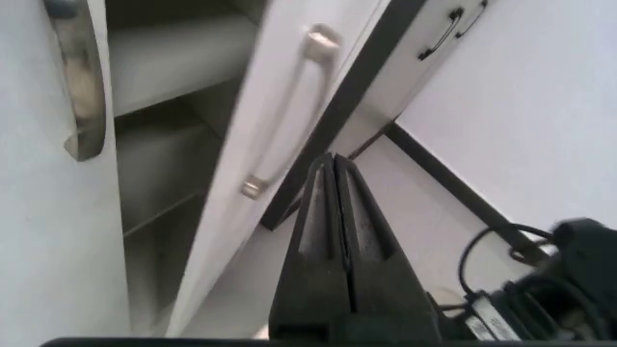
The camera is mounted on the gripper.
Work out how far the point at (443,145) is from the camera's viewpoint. 108 cm
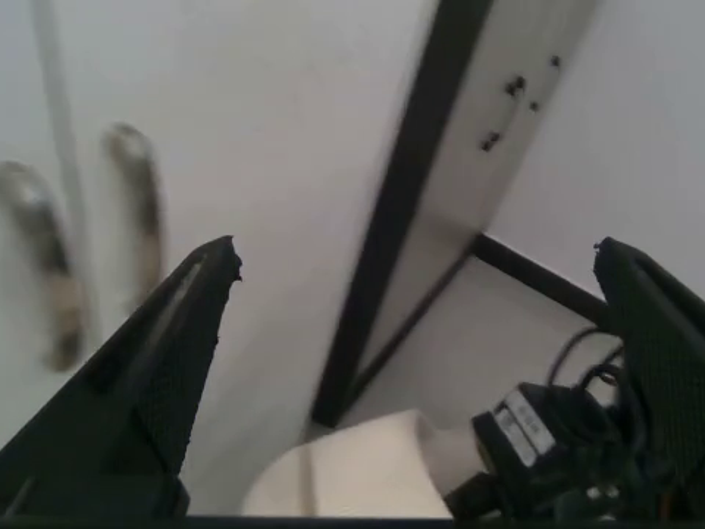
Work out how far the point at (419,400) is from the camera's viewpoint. 93 cm
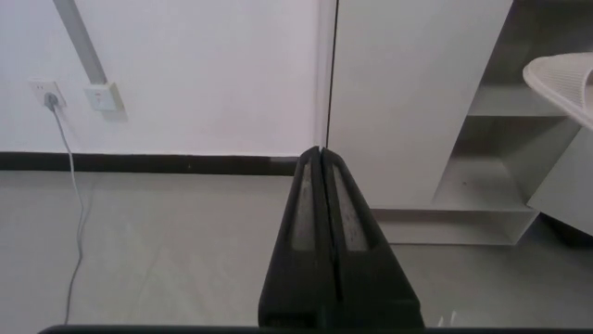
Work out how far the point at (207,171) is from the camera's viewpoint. 80 cm
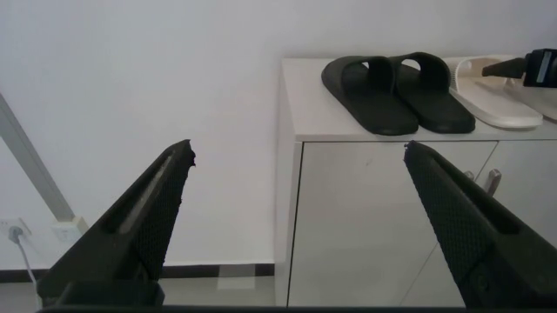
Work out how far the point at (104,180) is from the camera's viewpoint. 61 cm
